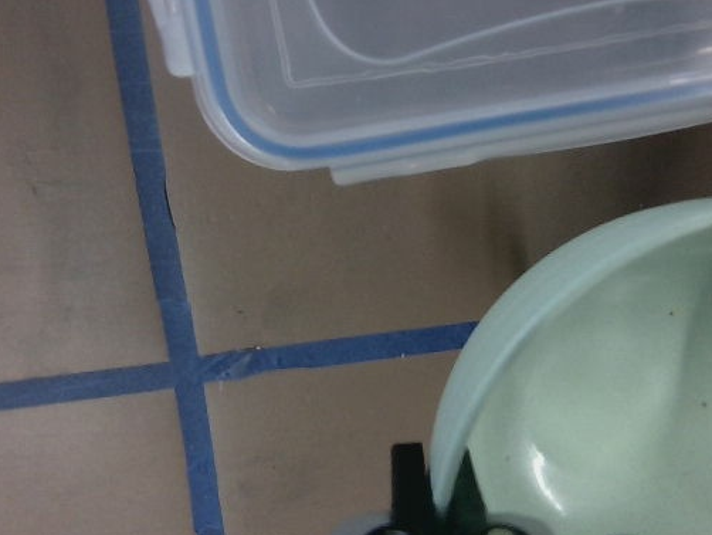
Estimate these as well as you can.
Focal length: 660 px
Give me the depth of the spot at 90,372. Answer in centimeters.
Approximately 23.3 cm
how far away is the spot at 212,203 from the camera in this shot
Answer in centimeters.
Approximately 22.3 cm
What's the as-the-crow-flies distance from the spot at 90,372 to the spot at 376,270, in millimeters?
Approximately 105 mm
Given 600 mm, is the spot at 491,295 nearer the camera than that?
Yep
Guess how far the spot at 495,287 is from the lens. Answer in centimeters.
Approximately 23.7 cm
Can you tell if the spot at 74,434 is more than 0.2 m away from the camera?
Yep
